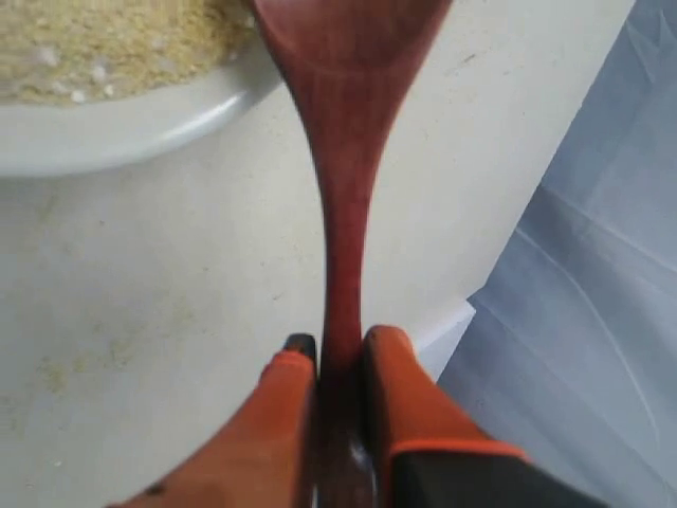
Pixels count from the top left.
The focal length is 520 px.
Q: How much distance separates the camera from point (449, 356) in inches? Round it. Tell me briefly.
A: In camera coordinates, point (449, 356) has a depth of 33 in.
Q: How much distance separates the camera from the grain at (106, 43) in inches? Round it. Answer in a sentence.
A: In camera coordinates, the grain at (106, 43) has a depth of 4 in.
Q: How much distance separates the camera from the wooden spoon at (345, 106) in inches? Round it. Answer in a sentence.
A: In camera coordinates, the wooden spoon at (345, 106) has a depth of 4 in.
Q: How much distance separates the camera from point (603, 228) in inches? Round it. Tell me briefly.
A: In camera coordinates, point (603, 228) has a depth of 24 in.
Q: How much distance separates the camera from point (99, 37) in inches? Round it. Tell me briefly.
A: In camera coordinates, point (99, 37) has a depth of 4 in.
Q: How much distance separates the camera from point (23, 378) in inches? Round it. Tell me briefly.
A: In camera coordinates, point (23, 378) has a depth of 9 in.
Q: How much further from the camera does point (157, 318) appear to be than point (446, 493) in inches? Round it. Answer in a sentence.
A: The offset in depth of point (157, 318) relative to point (446, 493) is 8 in.
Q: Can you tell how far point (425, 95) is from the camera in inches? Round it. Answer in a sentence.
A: The distance from the camera to point (425, 95) comes out to 11 in.
